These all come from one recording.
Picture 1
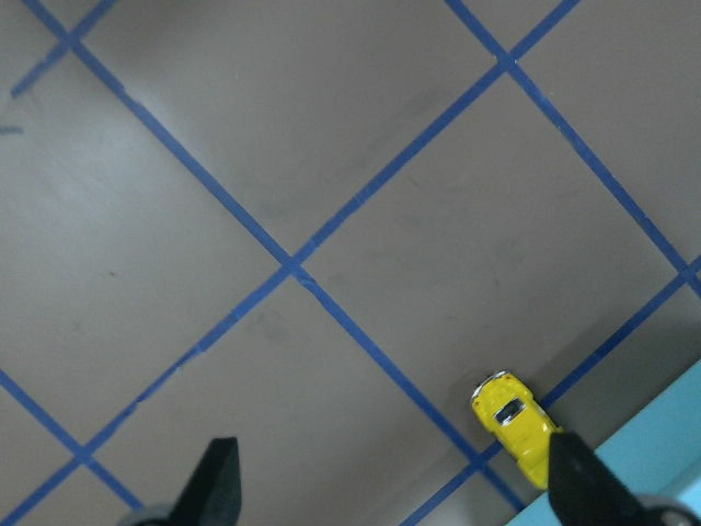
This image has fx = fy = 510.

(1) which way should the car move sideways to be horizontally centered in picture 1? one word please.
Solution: Left
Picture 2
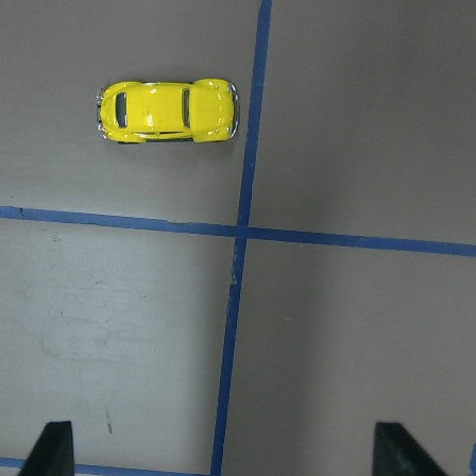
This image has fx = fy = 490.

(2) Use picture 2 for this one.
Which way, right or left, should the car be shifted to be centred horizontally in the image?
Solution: Right
